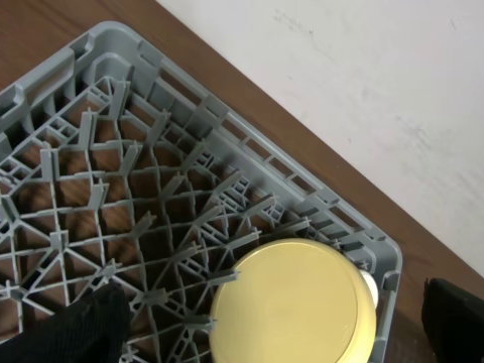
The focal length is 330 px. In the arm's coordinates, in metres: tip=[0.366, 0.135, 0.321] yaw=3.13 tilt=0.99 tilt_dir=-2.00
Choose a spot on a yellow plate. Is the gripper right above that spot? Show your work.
Yellow plate: at (294, 316)
Spot straight below the gripper: (110, 315)
Offset right in the image ≈ 0.159 m
Offset up in the image ≈ 0.002 m
Image right, in the arm's axes = (cos(yaw), sin(yaw)) = (cos(3.13), sin(3.13)) = (-1.000, 0.012)
Image up, in the arm's axes = (-sin(yaw), cos(yaw)) = (-0.012, -1.000)
Move = offset right * image right + offset up * image up = 0.159 * (-1.000, 0.012) + 0.002 * (-0.012, -1.000) = (-0.159, 0.000) m
New position = tip + move = (0.366, 0.135) + (-0.159, 0.000) = (0.207, 0.135) m
Distance to move = sqrt((-0.159)^2 + 0.000^2) = 0.159 m
Lined up (within 0.02 m)? 0.159 >= 0.02, so no
